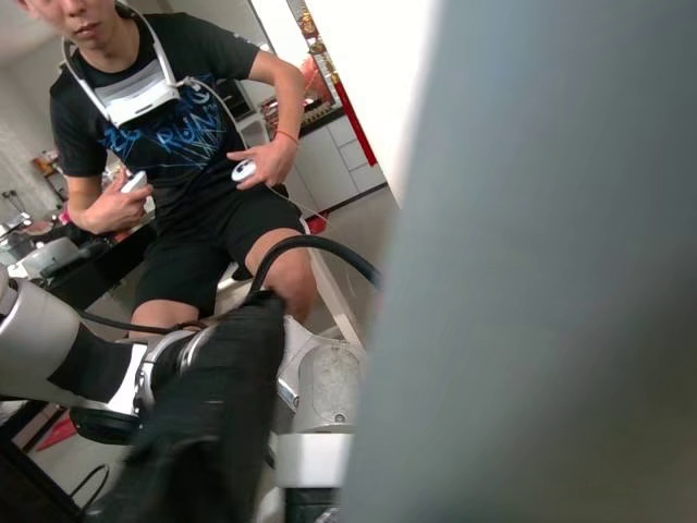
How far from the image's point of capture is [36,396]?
0.299 m

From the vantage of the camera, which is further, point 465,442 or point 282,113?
point 282,113

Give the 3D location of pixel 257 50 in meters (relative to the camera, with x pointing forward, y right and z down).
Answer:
(0.994, -0.205, -0.465)

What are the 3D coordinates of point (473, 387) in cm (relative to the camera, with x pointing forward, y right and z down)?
(8.9, 2.5, 2.7)

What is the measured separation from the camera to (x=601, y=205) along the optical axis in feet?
0.269

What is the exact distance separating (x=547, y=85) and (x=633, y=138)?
0.063ft

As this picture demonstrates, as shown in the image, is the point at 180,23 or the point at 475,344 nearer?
the point at 475,344

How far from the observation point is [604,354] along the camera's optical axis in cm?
8.2

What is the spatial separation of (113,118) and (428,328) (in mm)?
1057

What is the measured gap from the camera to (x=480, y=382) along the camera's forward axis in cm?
8.9

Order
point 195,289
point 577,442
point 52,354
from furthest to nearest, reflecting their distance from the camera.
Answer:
point 195,289 → point 52,354 → point 577,442

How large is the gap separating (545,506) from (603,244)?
4.7 centimetres

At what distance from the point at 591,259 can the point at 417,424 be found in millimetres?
48

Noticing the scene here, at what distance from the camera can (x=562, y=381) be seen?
0.084m

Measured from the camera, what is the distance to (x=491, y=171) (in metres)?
0.092

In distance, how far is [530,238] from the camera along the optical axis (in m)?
0.087

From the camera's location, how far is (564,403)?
0.084 m

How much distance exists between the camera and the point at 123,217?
3.149 feet

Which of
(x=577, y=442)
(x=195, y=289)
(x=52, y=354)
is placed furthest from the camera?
(x=195, y=289)

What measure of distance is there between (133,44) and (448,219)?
1071mm

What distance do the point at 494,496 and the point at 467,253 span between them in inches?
1.91

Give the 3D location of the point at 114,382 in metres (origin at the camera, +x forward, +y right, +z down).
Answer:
(0.319, -0.169, 0.092)
